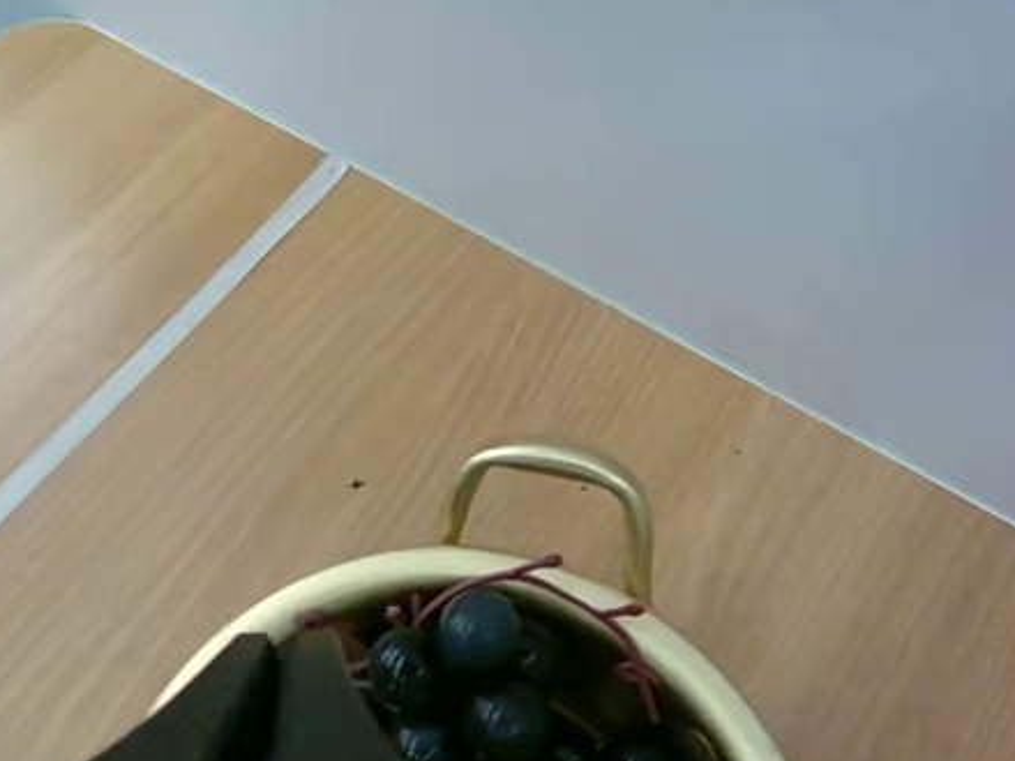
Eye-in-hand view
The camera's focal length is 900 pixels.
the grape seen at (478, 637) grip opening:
0.019m
